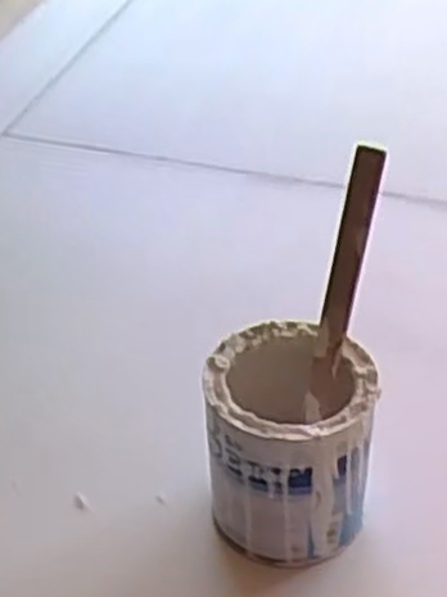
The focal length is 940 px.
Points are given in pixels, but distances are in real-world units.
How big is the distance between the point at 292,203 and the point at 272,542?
509mm

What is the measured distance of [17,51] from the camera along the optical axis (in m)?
1.413

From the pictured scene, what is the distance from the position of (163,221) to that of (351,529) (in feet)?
1.757

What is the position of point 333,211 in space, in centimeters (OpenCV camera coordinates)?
(12.2, -9.5, 105.8)

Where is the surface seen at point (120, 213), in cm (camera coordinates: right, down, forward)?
(-11.2, -9.0, 107.1)

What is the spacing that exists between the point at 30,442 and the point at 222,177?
1.167 feet

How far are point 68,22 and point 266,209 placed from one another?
53.3cm

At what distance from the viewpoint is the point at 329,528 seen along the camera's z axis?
0.618 meters

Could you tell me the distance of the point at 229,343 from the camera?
24.53 inches

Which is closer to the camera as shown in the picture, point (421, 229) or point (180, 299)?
point (421, 229)

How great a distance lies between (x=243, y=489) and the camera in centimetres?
60.7

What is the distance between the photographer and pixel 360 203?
59.1 centimetres

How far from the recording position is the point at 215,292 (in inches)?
44.30

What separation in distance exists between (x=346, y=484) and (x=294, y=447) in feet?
0.195

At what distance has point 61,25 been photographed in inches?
56.10

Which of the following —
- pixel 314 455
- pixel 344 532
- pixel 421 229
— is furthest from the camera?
pixel 421 229

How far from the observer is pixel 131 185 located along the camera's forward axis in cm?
106.1

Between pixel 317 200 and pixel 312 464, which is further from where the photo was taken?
pixel 317 200

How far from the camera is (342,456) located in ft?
1.892

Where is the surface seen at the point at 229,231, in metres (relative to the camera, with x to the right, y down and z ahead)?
(0.008, -0.074, 1.091)

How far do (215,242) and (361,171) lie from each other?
516mm

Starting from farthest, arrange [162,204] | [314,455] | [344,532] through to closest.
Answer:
[162,204], [344,532], [314,455]

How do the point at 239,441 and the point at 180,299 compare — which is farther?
the point at 180,299
